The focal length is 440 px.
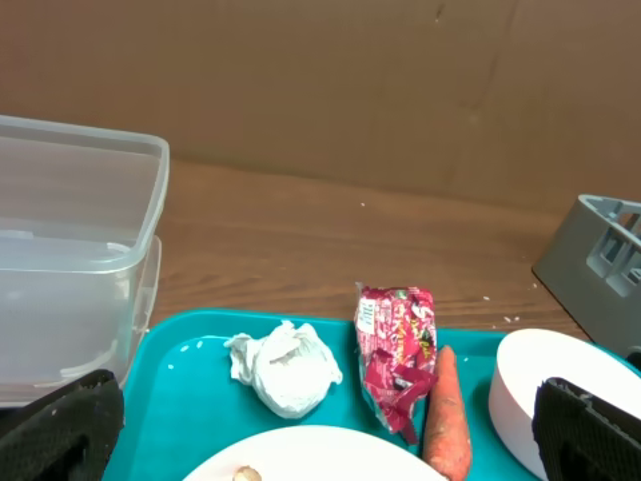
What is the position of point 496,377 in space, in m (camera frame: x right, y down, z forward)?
(0.120, 0.094, 0.293)

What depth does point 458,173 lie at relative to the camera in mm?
664

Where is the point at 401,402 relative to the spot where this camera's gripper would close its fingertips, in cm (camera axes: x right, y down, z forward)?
(5.0, 6.8, 17.4)

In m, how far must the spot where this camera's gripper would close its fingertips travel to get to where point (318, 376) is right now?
0.195

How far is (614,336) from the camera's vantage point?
1.313 feet

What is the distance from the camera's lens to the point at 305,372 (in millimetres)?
281

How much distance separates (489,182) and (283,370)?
52.6 cm

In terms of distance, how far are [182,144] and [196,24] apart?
0.153 meters

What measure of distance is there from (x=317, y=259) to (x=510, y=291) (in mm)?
221

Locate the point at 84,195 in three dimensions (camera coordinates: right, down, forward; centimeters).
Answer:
(-20.0, -3.8, 37.0)

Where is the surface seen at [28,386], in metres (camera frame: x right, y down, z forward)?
(-0.168, 0.084, 0.251)

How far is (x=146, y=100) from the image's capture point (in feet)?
1.829

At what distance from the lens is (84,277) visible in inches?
8.52

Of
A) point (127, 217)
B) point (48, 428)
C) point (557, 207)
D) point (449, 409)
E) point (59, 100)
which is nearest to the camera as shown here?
point (48, 428)

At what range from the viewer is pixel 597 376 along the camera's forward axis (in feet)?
1.059

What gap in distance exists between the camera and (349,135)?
2.008 ft

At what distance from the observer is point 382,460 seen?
9.72 inches

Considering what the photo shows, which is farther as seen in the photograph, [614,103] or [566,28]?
[614,103]

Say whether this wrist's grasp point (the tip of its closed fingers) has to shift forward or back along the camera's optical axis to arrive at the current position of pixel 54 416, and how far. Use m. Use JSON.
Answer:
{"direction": "back", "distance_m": 0.022}

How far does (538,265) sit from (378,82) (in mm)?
311

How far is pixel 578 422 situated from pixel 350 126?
1.839 ft

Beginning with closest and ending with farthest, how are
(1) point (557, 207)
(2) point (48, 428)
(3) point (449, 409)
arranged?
(2) point (48, 428), (3) point (449, 409), (1) point (557, 207)

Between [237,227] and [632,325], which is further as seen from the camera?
[237,227]

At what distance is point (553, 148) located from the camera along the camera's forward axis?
661mm

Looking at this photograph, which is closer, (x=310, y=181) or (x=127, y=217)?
(x=127, y=217)

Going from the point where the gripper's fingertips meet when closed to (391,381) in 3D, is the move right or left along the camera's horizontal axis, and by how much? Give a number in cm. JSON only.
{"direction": "right", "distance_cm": 4.6}

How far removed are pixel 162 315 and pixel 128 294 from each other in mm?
110
